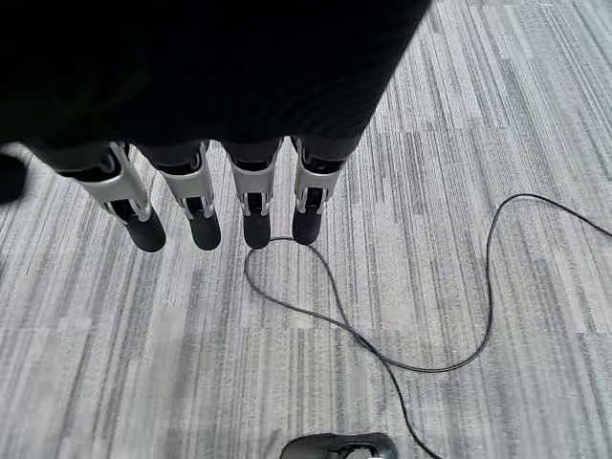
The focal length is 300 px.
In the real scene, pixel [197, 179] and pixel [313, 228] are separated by 5.7cm, point to point.
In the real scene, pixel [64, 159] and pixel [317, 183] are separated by 7.7cm, point to point.
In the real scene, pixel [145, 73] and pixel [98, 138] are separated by 2.0cm, point to point.
